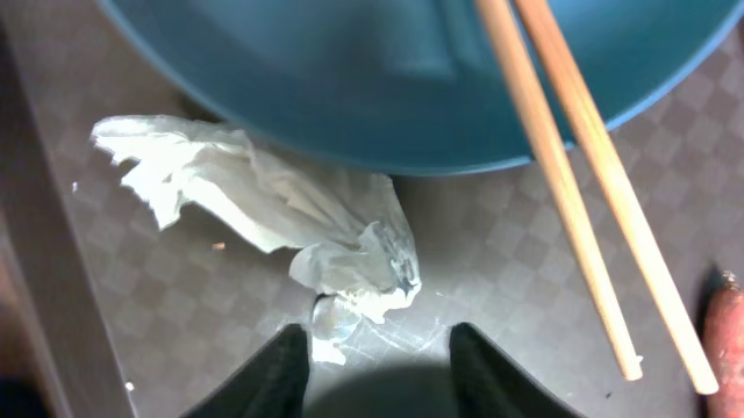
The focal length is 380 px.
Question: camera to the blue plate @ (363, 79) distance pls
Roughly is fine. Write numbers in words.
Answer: fourteen centimetres

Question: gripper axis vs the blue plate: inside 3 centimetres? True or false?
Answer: false

